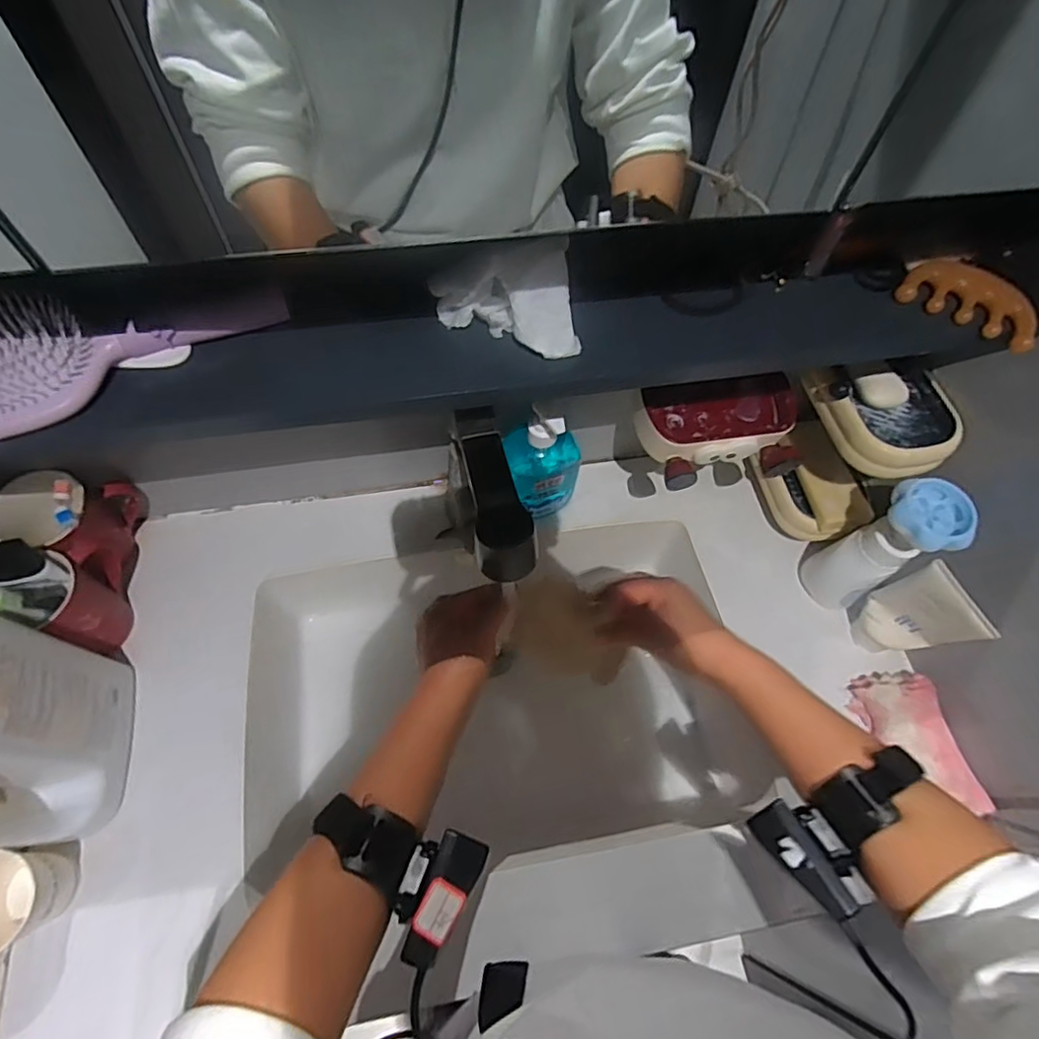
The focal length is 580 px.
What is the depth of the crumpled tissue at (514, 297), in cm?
38.8
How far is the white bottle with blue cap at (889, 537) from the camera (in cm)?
59.4
